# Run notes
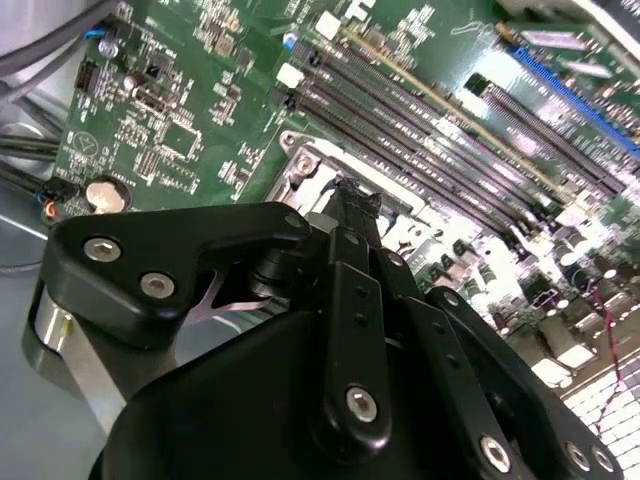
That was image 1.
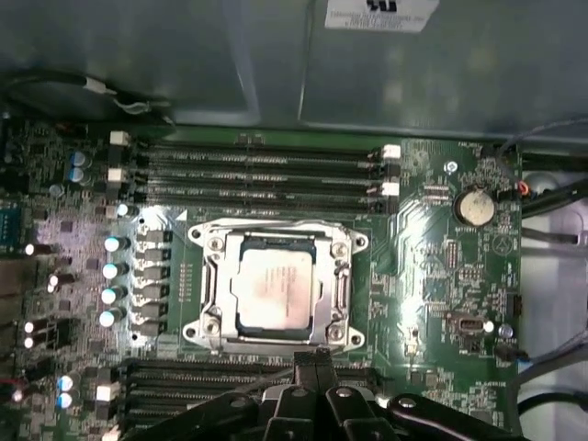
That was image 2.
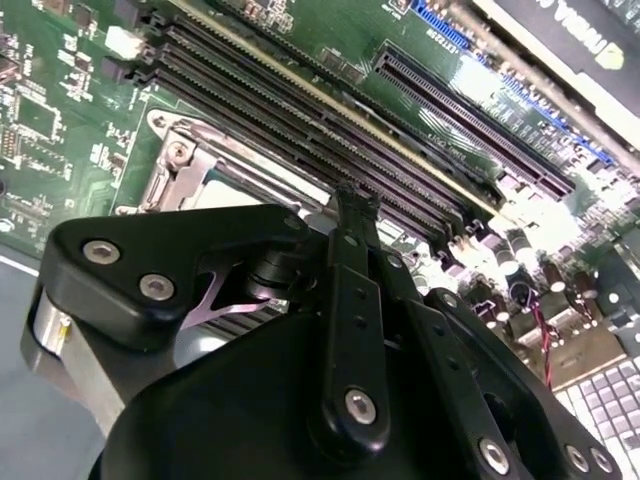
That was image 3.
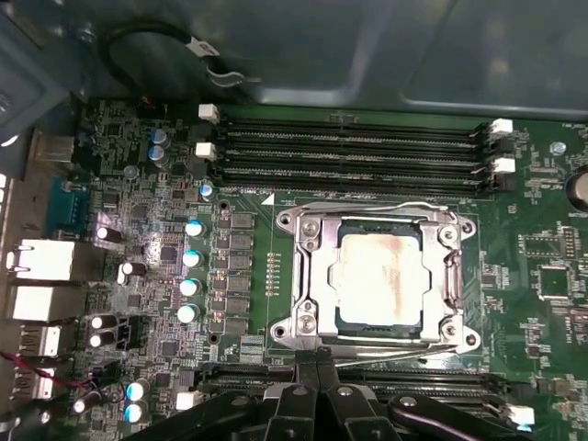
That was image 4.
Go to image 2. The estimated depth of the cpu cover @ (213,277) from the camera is 0.203 meters.
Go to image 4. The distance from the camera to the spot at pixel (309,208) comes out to 0.187 meters.
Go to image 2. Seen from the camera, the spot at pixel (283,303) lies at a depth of 0.200 meters.
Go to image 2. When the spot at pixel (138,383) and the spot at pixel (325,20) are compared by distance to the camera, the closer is the spot at pixel (325,20).
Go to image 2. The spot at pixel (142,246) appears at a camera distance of 0.207 meters.
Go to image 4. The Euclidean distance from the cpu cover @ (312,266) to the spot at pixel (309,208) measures 0.030 meters.
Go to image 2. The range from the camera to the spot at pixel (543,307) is 0.226 meters.
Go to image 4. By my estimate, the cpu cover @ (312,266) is 0.178 meters from the camera.
